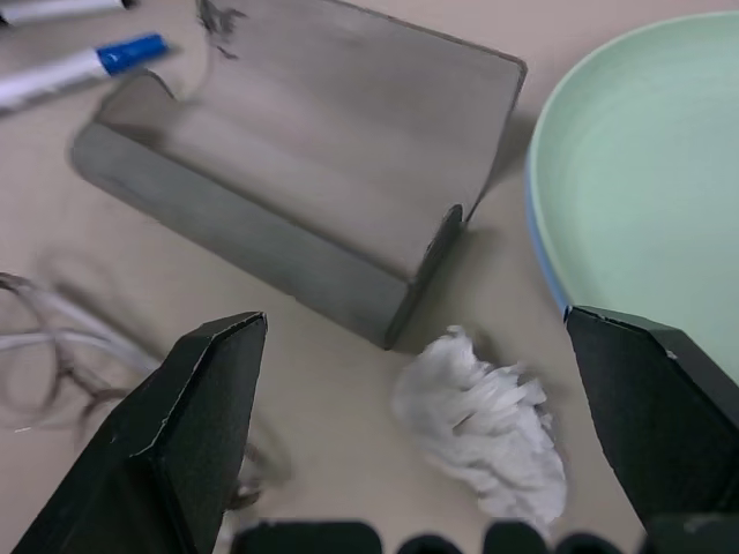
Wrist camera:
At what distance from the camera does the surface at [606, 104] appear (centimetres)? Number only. 18.6
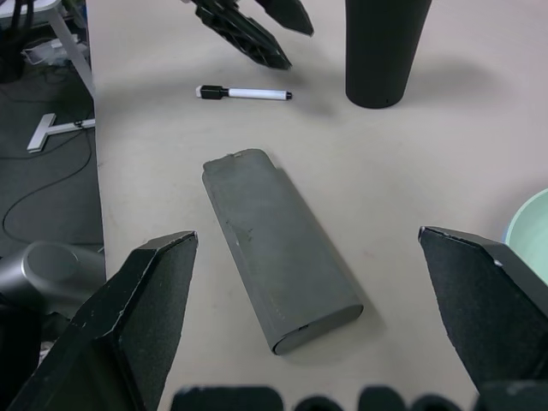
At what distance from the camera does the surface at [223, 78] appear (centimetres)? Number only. 40.0
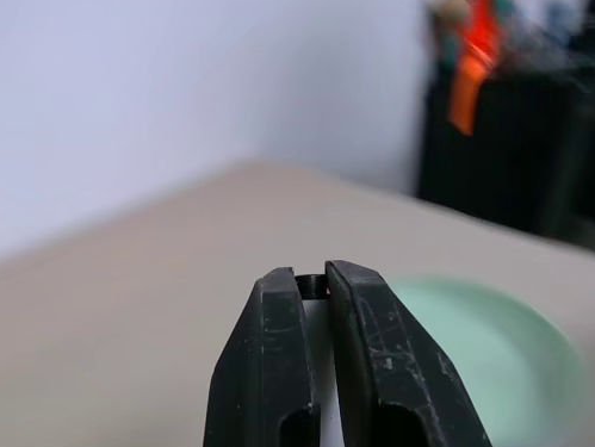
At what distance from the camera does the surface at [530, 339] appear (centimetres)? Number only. 42.5
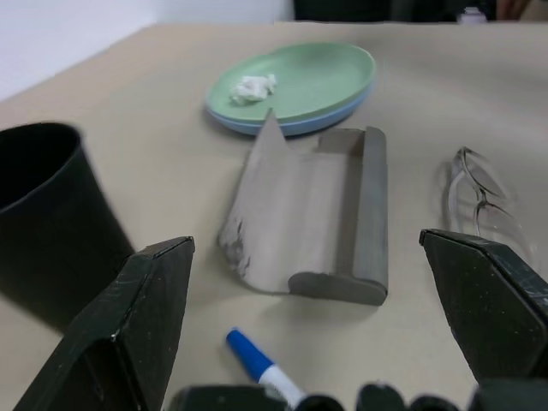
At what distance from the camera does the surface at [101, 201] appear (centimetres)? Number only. 17.9
